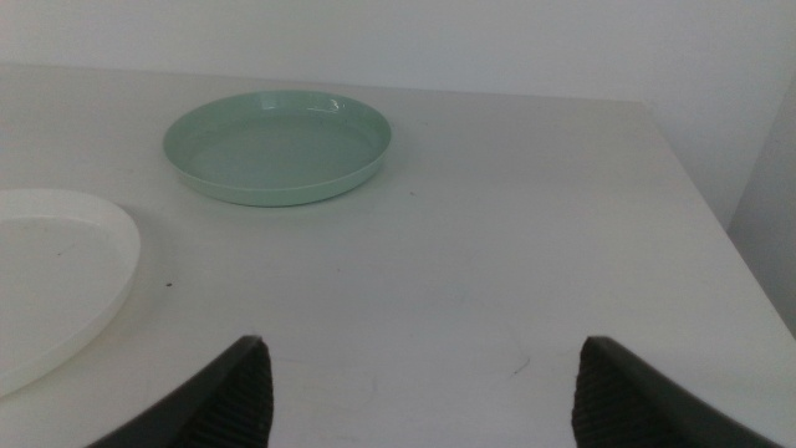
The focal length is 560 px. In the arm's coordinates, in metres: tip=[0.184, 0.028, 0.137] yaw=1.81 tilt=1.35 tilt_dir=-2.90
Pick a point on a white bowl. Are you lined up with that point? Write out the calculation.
White bowl: pixel (51, 274)
Where the gripper would land if it went straight down: below the picture
Gap right in the picture ≈ -0.215 m
Gap up in the picture ≈ 0.185 m
Picture right, in the arm's axes = (cos(yaw), sin(yaw)) = (cos(1.81), sin(1.81)) = (-0.237, 0.972)
Picture up, in the arm's axes = (-sin(yaw), cos(yaw)) = (-0.972, -0.237)
Move = gap right · picture right + gap up · picture up = -0.215 · (-0.237, 0.972) + 0.185 · (-0.972, -0.237) = (-0.129, -0.253) m
Target = tip + move = (0.184, 0.028) + (-0.129, -0.253) = (0.055, -0.225) m
Length of the move = √((-0.129)² + (-0.253)²) = 0.284 m
Lined up (within 0.02 m)? 0.284 ≥ 0.02, so no
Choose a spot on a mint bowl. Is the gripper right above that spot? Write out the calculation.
Mint bowl: pixel (280, 147)
Where the gripper would land if it went straight down: below the picture
Gap right in the picture ≈ -0.110 m
Gap up in the picture ≈ 0.361 m
Picture right, in the arm's axes = (cos(yaw), sin(yaw)) = (cos(1.81), sin(1.81)) = (-0.237, 0.972)
Picture up, in the arm's axes = (-sin(yaw), cos(yaw)) = (-0.972, -0.237)
Move = gap right · picture right + gap up · picture up = -0.110 · (-0.237, 0.972) + 0.361 · (-0.972, -0.237) = (-0.325, -0.192) m
Target = tip + move = (0.184, 0.028) + (-0.325, -0.192) = (-0.141, -0.164) m
Length of the move = √((-0.325)² + (-0.192)²) = 0.377 m
Lined up (within 0.02 m)? 0.377 ≥ 0.02, so no
